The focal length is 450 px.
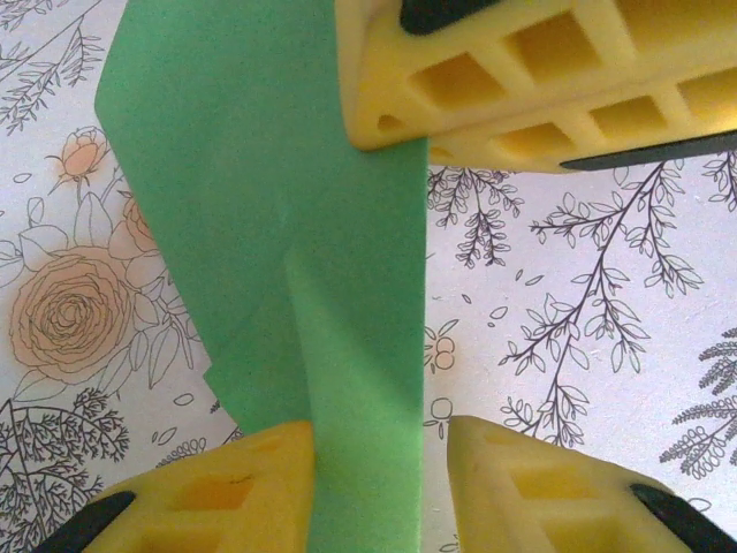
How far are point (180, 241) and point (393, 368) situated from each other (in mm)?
82

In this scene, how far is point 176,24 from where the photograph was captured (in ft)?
0.445

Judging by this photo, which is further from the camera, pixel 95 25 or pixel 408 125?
pixel 95 25

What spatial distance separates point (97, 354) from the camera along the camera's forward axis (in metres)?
0.131

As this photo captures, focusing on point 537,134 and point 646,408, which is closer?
point 537,134

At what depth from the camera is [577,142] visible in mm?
64

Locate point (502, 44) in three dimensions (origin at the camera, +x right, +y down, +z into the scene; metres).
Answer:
(0.013, -0.023, 0.045)

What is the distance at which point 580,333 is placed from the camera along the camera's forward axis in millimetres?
122

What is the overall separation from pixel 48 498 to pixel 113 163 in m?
0.103

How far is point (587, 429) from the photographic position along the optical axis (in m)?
0.115

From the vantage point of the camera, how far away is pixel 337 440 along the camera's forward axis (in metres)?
0.100

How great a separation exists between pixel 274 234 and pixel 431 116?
63 millimetres

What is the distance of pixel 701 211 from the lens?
130 mm

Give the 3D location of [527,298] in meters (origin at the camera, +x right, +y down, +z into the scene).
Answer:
(0.044, 0.006, 0.126)

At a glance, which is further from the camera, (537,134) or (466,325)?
(466,325)

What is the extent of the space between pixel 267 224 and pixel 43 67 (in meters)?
0.125

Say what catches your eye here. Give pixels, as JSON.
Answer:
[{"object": "paper", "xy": [288, 232]}]

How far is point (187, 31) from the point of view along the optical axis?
133 mm
